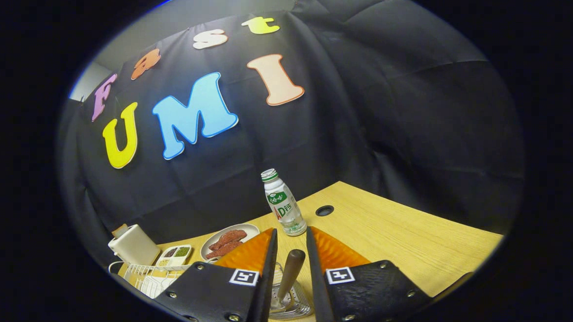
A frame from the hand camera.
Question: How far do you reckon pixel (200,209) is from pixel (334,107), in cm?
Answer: They're about 71.7 centimeters apart.

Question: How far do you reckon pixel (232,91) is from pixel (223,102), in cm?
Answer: They're about 5.8 centimeters apart.

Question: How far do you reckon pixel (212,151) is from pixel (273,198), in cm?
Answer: They're about 34.6 centimeters apart.

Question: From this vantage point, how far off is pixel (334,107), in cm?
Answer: I'd say 61.2 centimeters.

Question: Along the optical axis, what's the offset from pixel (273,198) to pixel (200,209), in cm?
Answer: 20.6 centimeters.

